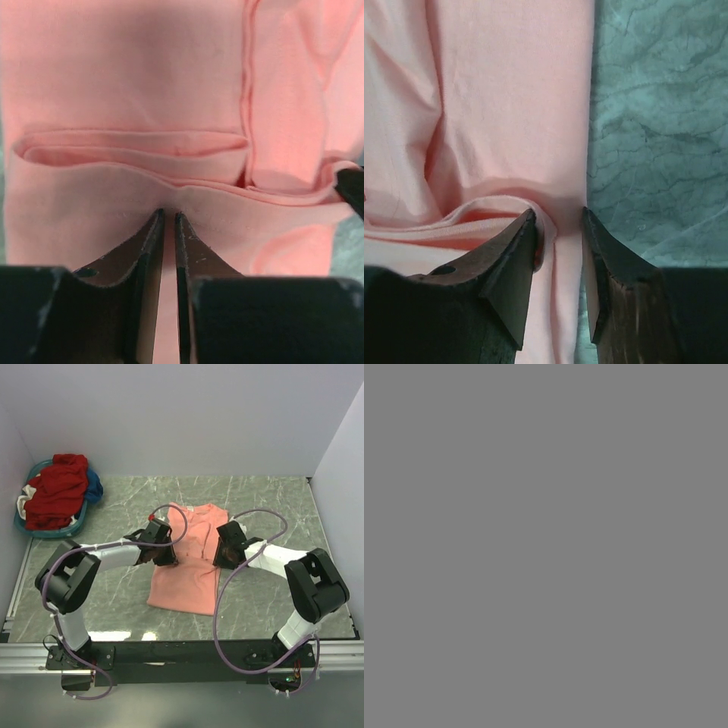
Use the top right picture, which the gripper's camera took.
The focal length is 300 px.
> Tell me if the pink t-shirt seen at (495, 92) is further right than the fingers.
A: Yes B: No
B
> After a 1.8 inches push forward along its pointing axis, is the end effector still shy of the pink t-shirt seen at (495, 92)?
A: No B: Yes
A
